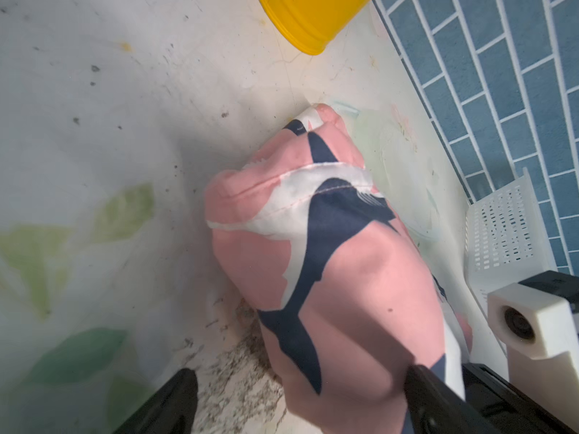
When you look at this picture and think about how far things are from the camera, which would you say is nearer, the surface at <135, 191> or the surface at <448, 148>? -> the surface at <135, 191>
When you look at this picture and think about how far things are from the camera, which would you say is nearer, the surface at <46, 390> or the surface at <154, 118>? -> the surface at <46, 390>
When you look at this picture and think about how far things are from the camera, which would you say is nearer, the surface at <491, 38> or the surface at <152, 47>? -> the surface at <152, 47>
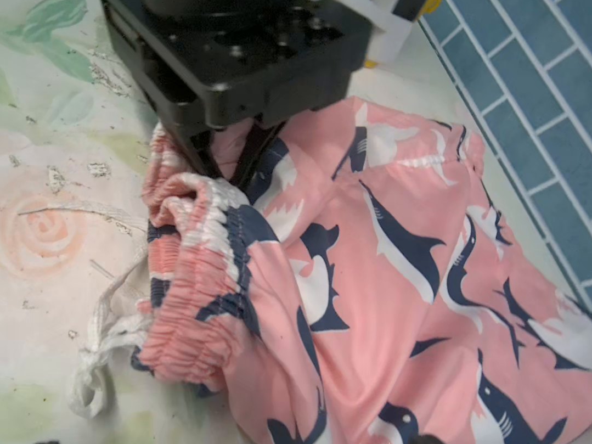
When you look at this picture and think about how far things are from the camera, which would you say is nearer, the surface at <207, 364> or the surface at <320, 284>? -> the surface at <207, 364>
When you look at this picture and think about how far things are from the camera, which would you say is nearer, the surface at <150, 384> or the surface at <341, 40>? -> the surface at <341, 40>
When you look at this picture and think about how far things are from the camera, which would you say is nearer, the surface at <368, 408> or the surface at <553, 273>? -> the surface at <368, 408>
